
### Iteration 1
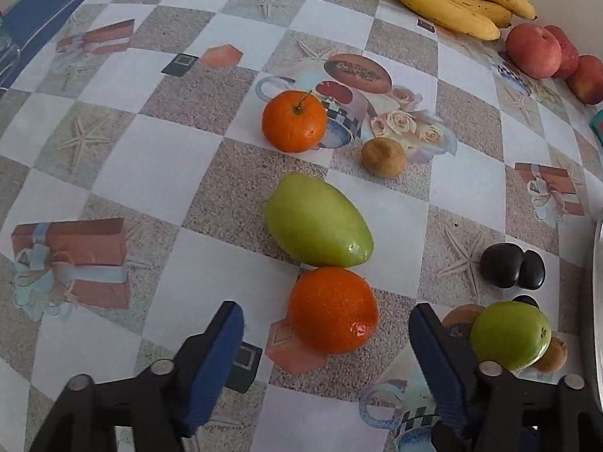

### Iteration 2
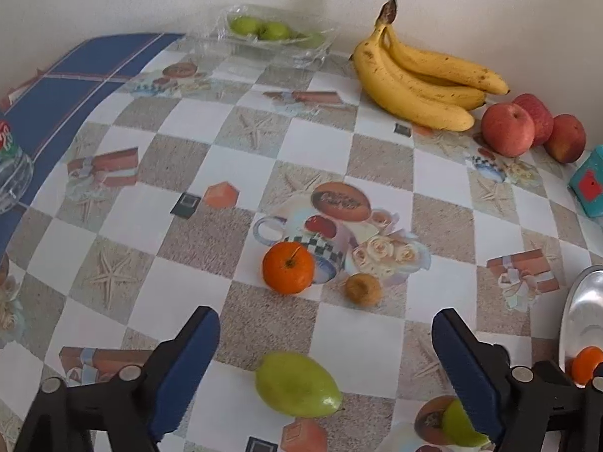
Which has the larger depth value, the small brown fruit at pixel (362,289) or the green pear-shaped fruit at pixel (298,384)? The small brown fruit is farther.
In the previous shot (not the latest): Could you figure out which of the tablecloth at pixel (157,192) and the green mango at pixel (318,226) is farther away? Probably the tablecloth.
